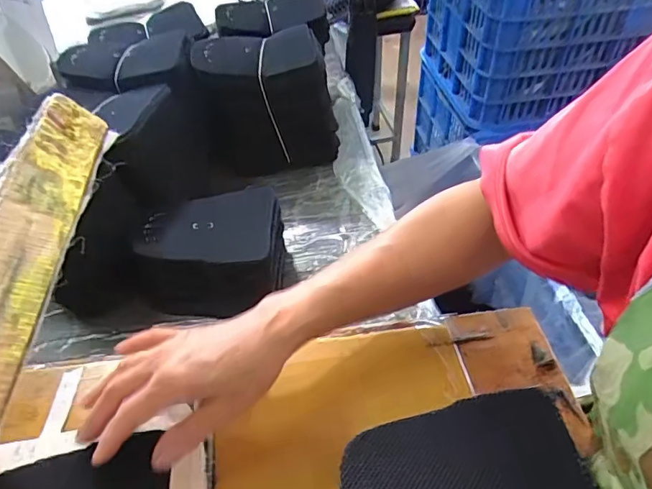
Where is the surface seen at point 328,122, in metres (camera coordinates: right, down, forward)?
(0.003, -0.152, 0.618)

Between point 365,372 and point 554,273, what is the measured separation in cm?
16.0

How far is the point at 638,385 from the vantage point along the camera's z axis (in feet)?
0.719

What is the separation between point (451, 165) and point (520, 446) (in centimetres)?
70.9

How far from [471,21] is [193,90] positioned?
0.658m

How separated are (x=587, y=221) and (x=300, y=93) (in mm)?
378

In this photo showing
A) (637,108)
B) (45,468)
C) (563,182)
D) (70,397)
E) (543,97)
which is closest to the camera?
(637,108)

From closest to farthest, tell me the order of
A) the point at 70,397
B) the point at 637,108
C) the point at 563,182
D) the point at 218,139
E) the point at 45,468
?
the point at 637,108
the point at 563,182
the point at 45,468
the point at 70,397
the point at 218,139

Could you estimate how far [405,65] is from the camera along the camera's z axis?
1.598 m

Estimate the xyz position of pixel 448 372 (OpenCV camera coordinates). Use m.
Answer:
(0.098, 0.102, 0.394)

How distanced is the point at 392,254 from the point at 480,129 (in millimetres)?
736

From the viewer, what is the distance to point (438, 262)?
37.7 centimetres

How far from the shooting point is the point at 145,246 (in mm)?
466

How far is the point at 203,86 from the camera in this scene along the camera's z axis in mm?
540

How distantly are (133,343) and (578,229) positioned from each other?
0.324 meters

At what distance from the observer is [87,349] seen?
0.477m

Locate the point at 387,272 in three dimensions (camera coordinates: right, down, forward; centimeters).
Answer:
(4.5, 2.1, 36.5)

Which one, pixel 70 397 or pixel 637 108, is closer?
pixel 637 108

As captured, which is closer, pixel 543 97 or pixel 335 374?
pixel 335 374

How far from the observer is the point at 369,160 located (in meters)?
0.655

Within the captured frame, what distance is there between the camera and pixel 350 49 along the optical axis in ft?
2.999

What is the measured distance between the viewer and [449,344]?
16.13 inches

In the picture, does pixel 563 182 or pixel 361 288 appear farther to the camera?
pixel 361 288
